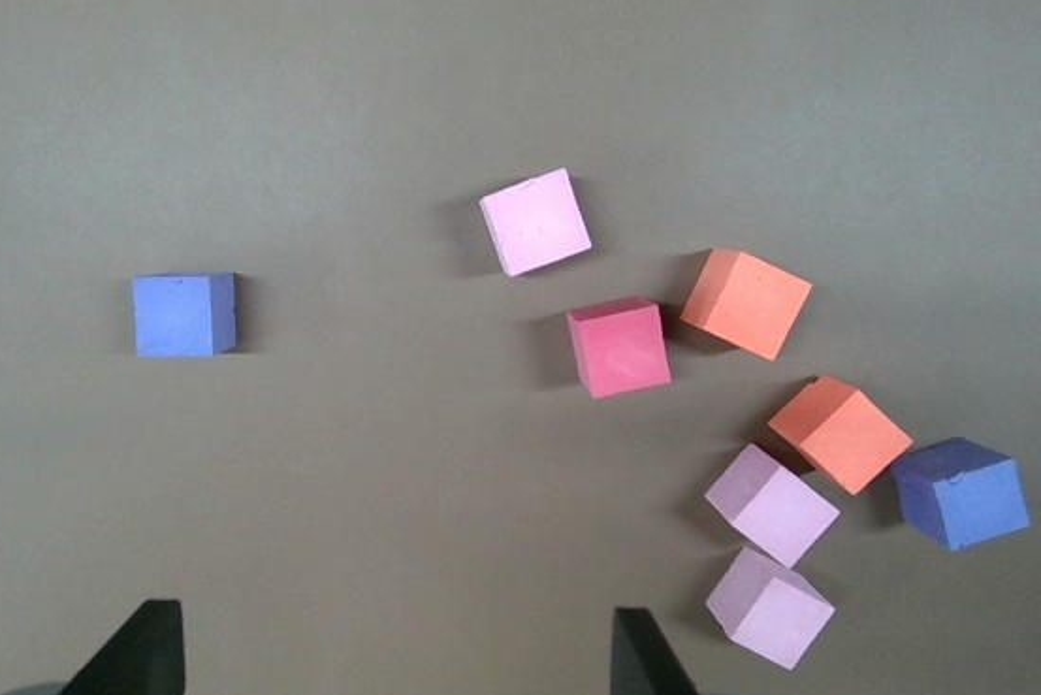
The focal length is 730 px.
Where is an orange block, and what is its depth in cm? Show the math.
Pixel: (829, 422)
Endpoints: (813, 462), (870, 401)
Apparent span = √((870 − 813)² + (462 − 401)²) = 83 px
Real span ≈ 6.1 cm
Depth = focal length × real span ÷ apparent span = 730 × 6.1 ÷ 83 = 53.7 cm
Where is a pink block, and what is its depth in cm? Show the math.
Pixel: (537, 228)
Endpoints: (491, 238), (579, 208)
Apparent span = √((579 − 491)² + (238 − 208)²) = 93 px
Real span ≈ 6.5 cm
Depth = focal length × real span ÷ apparent span = 730 × 6.5 ÷ 93 = 51.0 cm
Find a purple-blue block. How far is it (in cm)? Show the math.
Pixel: (959, 488)
Endpoints: (944, 443), (976, 541)
Apparent span = √((976 − 944)² + (541 − 443)²) = 103 px
Real span ≈ 8.0 cm
Depth = focal length × real span ÷ apparent span = 730 × 8.0 ÷ 103 = 56.7 cm
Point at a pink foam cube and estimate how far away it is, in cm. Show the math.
Pixel: (759, 494)
Endpoints: (747, 535), (795, 475)
Apparent span = √((795 − 747)² + (535 − 475)²) = 77 px
Real span ≈ 5.9 cm
Depth = focal length × real span ÷ apparent span = 730 × 5.9 ÷ 77 = 55.9 cm
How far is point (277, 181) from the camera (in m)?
0.58
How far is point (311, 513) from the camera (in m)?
0.63
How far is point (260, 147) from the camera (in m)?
0.57
